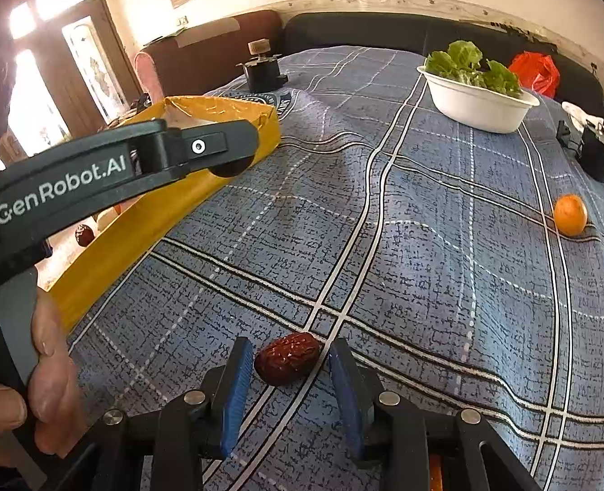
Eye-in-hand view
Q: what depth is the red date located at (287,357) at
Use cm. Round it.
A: 12
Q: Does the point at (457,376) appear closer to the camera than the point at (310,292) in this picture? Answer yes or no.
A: yes
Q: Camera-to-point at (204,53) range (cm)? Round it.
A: 111
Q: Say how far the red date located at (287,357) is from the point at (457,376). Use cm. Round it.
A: 8
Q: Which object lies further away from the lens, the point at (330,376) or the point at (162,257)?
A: point at (162,257)
